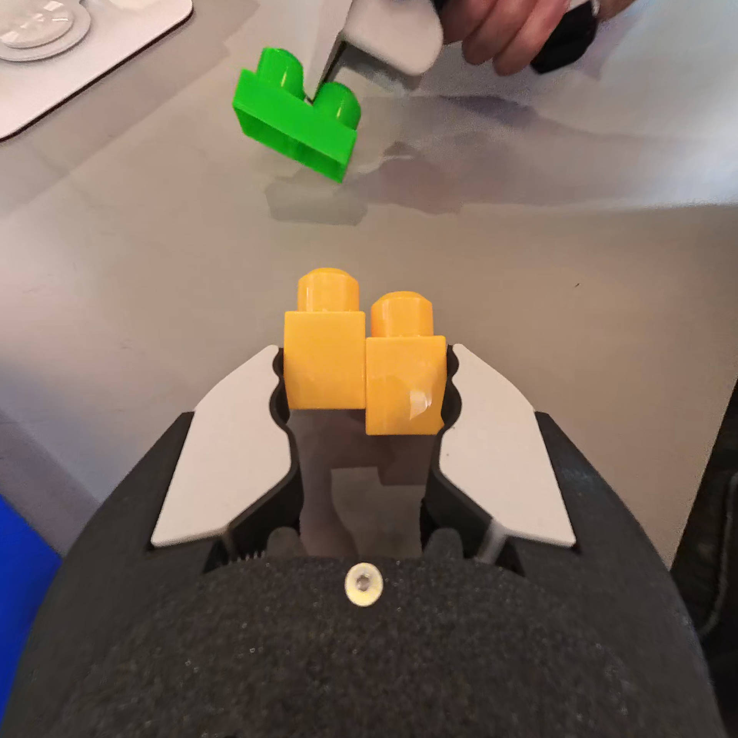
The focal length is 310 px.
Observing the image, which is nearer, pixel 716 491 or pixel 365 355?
pixel 365 355

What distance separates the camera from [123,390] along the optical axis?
167 mm

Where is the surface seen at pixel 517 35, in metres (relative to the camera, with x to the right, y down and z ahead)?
(0.079, -0.176, 0.164)

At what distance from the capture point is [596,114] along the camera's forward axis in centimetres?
22.7

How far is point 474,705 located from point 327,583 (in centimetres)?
2.4

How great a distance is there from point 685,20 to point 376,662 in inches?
18.84

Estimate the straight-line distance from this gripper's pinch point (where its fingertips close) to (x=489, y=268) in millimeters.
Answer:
100

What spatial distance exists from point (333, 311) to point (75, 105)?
0.311 m

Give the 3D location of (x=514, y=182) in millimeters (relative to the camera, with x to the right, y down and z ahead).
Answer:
(98, -125, 208)

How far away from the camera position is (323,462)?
15.3cm

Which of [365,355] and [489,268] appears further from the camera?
[489,268]

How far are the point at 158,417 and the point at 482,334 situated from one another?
18.0cm

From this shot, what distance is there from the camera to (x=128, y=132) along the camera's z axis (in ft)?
0.763

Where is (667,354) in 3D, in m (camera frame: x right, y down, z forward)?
(0.161, -0.008, 0.166)

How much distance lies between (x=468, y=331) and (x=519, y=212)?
9.4cm

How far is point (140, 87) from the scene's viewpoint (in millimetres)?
249

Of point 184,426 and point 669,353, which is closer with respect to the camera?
point 184,426

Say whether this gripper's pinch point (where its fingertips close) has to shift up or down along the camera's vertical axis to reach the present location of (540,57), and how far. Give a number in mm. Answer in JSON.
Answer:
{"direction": "up", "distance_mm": 165}

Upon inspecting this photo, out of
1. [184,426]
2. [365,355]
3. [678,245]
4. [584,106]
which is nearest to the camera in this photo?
[184,426]

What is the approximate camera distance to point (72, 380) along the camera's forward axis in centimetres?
16.9

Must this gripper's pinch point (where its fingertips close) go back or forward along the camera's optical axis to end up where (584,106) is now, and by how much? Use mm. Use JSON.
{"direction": "forward", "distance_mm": 87}

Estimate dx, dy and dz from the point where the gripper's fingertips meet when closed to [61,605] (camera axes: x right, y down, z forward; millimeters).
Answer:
(-49, 48, -93)

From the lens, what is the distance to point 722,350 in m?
0.167

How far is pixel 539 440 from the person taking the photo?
0.261 feet

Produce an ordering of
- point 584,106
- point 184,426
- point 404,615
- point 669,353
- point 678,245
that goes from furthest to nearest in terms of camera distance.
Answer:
point 584,106 → point 678,245 → point 669,353 → point 184,426 → point 404,615

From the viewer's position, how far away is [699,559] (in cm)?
18.5

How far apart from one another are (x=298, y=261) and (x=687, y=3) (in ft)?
1.356
